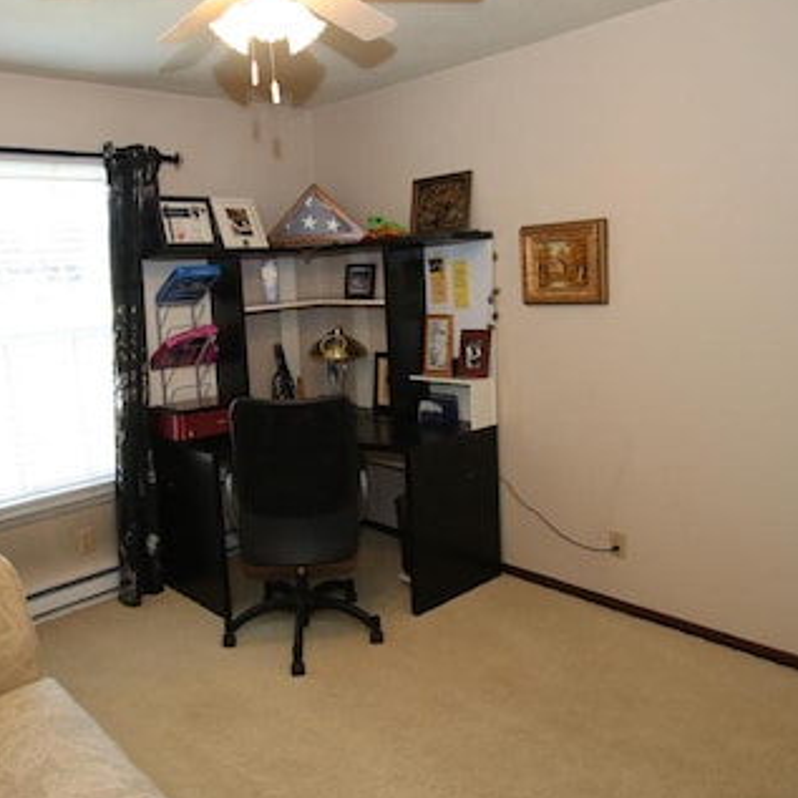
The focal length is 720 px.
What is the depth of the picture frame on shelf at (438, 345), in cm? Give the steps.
Endpoints: (441, 314), (437, 376)
Real size ≈ 30.8 cm
Size in the image = √((441 - 437)² + (376 - 314)²) = 62 px
Depth = focal length × real size / size in the image = 720 × 30.8 / 62 = 357.7 cm
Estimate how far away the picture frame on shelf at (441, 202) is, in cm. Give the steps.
Endpoints: (441, 173), (441, 234)
Real size ≈ 28.5 cm
Size in the image = 234 - 173 = 61 px
Depth = focal length × real size / size in the image = 720 × 28.5 / 61 = 336.4 cm
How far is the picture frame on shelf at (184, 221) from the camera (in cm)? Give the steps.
Endpoints: (160, 221), (212, 221)
Real size ≈ 25.4 cm
Size in the image = 212 - 160 = 52 px
Depth = focal length × real size / size in the image = 720 × 25.4 / 52 = 351.7 cm
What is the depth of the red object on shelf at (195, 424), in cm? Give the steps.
Endpoints: (153, 425), (229, 422)
Real size ≈ 35.7 cm
Size in the image = √((229 - 153)² + (425 - 422)²) = 76 px
Depth = focal length × real size / size in the image = 720 × 35.7 / 76 = 338.2 cm
